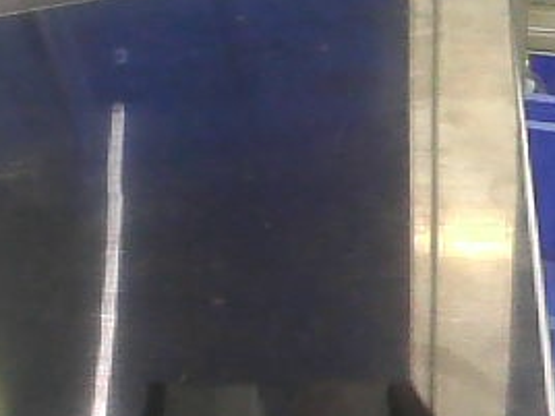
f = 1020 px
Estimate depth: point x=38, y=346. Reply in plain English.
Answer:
0.302 m from the camera.
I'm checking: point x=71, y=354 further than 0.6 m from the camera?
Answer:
no
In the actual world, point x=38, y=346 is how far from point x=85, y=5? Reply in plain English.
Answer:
Somewhere around 0.258 m.
